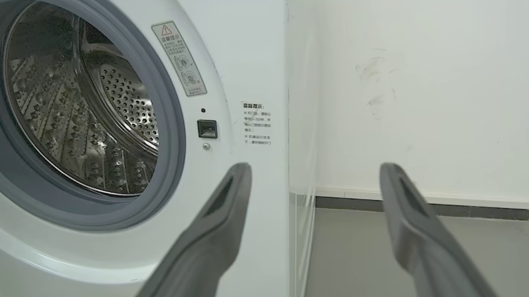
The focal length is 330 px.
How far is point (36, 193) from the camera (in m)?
0.478
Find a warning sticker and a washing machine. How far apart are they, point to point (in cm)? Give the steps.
Warning sticker: pixel (166, 32), depth: about 34.8 cm
Washing machine: pixel (178, 95), depth: about 37.6 cm
Difference across the image: about 6.3 cm
Depth difference = 37.6 - 34.8 = 2.8 cm
Distance = sqrt(difference across the image^2 + depth difference^2) = sqrt(6.3^2 + 2.8^2) = 6.9 cm
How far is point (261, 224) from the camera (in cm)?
41.2
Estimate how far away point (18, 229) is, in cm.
49.2
